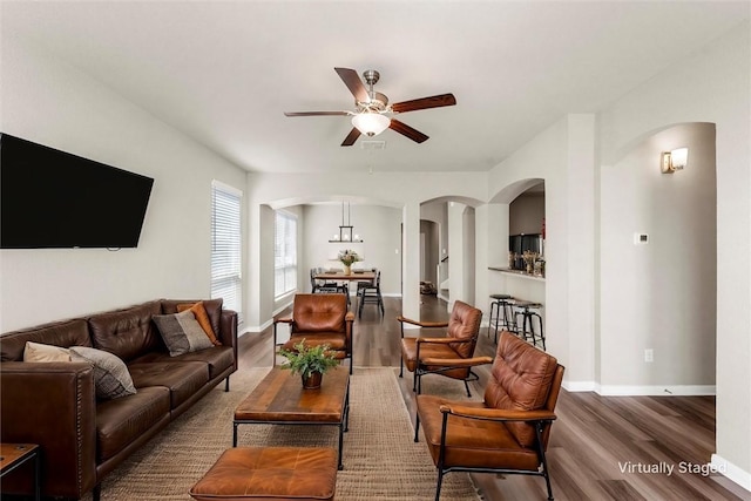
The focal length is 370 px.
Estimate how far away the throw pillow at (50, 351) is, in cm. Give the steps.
Edges: (24, 351), (70, 356)
Actual size ≈ 27.4 cm
Size in pixels = √((70 − 24)² + (356 − 351)²) = 46 px
Depth = focal length × actual size ÷ size in pixels = 370 × 27.4 ÷ 46 = 220.4 cm
